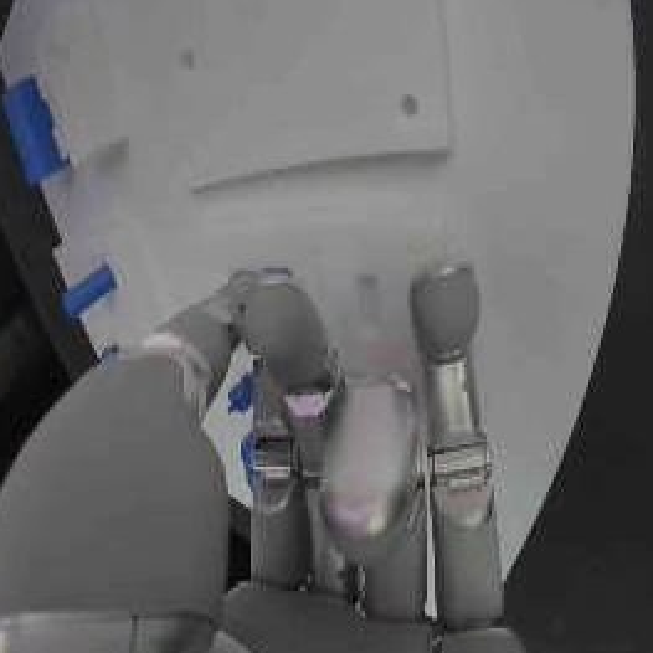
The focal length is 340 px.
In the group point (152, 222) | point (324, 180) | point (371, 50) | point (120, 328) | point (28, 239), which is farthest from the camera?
point (28, 239)

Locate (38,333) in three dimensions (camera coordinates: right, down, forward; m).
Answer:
(-0.866, -0.013, 0.787)

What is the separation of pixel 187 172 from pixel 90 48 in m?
0.08

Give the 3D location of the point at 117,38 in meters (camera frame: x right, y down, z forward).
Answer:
(-0.087, -0.111, 0.117)

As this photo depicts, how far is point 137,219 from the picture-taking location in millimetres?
176

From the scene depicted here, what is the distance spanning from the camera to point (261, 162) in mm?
115

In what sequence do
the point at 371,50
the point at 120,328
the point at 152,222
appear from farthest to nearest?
the point at 120,328 > the point at 152,222 > the point at 371,50

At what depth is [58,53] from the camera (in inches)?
5.17

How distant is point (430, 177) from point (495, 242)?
24 millimetres

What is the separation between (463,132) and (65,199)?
0.893 ft

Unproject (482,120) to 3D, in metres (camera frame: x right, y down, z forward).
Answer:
(0.044, -0.046, 0.085)

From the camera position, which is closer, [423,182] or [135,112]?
[423,182]

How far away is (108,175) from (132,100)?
5.7 centimetres

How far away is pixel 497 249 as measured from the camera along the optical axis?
3.87 inches

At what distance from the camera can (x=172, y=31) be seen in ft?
0.35

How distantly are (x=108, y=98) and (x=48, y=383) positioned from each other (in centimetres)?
112.1

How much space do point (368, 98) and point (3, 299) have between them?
1.08 m

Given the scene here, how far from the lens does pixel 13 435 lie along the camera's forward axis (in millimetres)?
787

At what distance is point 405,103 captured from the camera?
0.285 feet

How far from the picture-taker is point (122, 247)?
18.1 cm

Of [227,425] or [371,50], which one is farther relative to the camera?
[227,425]

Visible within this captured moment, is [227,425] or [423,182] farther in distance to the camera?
[227,425]

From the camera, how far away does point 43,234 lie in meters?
0.30
